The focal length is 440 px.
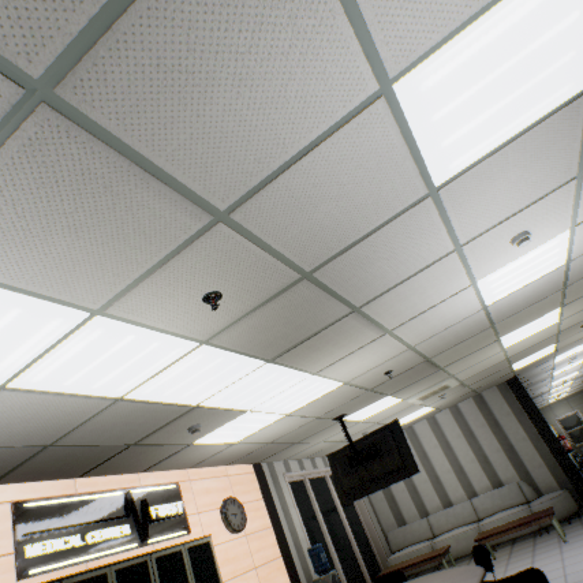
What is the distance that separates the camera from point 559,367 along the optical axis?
13.0 m

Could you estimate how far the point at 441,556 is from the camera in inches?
343

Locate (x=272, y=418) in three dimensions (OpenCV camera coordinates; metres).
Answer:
(-0.28, 1.81, 6.07)

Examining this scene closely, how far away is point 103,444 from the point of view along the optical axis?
448cm

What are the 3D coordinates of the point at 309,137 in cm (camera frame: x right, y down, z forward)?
(8, -72, 211)

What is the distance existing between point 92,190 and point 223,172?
59 centimetres

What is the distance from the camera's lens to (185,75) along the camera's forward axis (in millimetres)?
1645

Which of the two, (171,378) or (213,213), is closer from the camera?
(213,213)

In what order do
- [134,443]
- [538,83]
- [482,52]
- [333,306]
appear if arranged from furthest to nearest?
[134,443] → [333,306] → [538,83] → [482,52]

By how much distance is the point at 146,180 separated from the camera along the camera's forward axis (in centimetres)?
196

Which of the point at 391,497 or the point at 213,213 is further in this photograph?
the point at 391,497

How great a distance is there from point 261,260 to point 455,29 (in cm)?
153

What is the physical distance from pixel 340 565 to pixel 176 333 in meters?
8.42

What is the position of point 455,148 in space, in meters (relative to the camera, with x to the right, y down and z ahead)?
(0.94, -0.82, 2.59)

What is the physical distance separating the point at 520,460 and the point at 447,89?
1096cm

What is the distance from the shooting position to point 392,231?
3.10 metres

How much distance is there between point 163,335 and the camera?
311 cm

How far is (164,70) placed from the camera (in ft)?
5.25

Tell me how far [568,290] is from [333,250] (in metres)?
4.67

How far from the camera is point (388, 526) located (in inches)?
455

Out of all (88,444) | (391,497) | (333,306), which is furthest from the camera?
(391,497)

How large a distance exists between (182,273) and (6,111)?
4.11 feet

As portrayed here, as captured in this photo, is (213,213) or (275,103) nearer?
(275,103)
